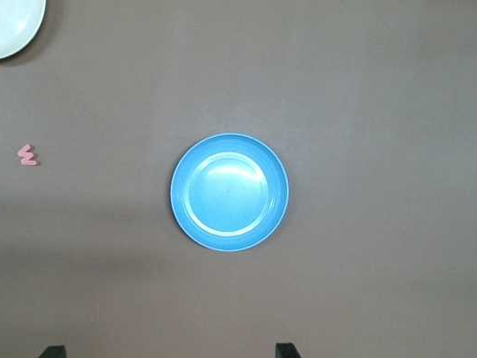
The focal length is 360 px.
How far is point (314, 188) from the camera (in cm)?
61.3
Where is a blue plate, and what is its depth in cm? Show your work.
Position in the image: (228, 192)
Edges: (170, 192), (288, 192)
Span in the image = 288 - 170 = 118 px
Physical span ≈ 19.8 cm
Distance from the camera = focal length * physical span / span in the image = 360 * 19.8 / 118 = 60.4 cm
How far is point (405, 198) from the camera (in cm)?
61.9
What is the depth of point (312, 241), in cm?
62.5
